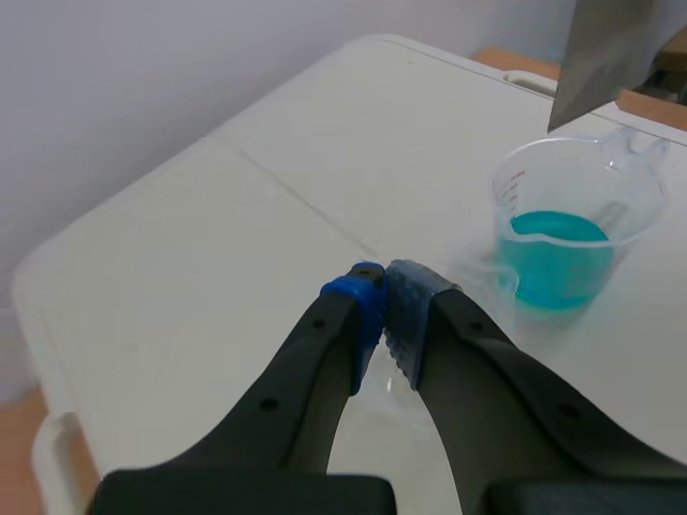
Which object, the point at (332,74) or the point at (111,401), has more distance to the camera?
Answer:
the point at (332,74)
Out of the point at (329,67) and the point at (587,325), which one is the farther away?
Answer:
the point at (329,67)
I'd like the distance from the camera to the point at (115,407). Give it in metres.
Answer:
about 0.327 m
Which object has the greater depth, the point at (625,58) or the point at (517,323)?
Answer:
the point at (517,323)
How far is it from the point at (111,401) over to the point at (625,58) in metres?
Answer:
about 0.403 m
